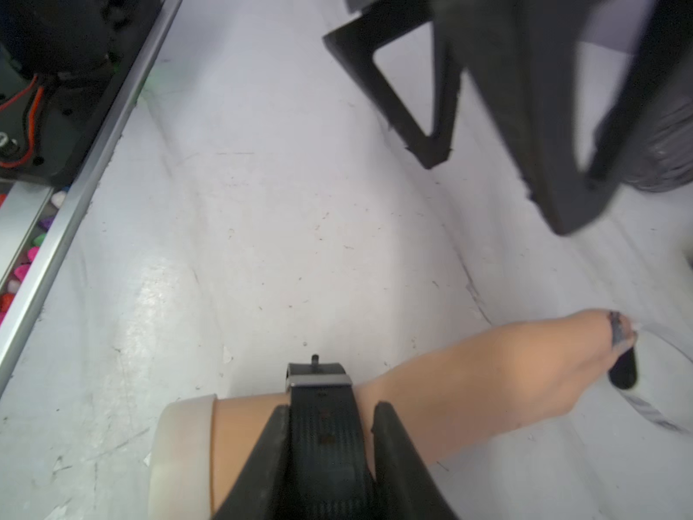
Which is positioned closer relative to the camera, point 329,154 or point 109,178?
point 109,178

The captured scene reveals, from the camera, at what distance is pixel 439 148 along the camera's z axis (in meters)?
0.154

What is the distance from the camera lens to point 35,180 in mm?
170

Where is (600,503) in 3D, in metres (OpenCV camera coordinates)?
(0.157, 0.140, 0.193)

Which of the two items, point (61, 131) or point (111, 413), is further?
point (61, 131)

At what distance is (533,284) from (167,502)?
263 millimetres

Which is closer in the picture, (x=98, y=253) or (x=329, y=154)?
(x=98, y=253)

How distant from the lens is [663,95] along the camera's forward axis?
2.71 inches

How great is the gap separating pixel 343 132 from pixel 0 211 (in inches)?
9.38

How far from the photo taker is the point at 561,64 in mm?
52

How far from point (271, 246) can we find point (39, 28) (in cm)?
18.3

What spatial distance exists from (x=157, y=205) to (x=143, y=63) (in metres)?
0.128

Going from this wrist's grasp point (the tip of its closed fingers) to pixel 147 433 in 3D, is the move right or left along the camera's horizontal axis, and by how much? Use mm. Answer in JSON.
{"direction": "left", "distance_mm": 96}

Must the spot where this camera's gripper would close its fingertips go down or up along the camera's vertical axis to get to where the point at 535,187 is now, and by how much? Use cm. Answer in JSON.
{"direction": "up", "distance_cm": 6.6}

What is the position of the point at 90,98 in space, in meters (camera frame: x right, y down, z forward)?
(-0.182, -0.107, 0.194)

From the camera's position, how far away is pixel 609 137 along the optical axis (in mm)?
78

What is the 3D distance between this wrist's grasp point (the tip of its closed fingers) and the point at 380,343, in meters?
0.100

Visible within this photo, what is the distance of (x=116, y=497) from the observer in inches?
5.19

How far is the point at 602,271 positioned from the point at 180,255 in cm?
34.2

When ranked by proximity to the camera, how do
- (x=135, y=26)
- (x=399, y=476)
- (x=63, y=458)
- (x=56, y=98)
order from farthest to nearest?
(x=135, y=26)
(x=56, y=98)
(x=63, y=458)
(x=399, y=476)

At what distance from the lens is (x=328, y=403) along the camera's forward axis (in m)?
0.088

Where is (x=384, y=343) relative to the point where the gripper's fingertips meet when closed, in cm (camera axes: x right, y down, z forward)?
(2.9, 0.2, 9.8)

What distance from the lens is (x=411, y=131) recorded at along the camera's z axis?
0.473ft

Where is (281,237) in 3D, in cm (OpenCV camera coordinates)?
(-4.6, -1.5, 20.2)

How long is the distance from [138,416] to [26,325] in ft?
0.257

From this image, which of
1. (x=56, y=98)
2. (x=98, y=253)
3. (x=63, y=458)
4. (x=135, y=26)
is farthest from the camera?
(x=135, y=26)

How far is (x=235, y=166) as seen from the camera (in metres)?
0.214
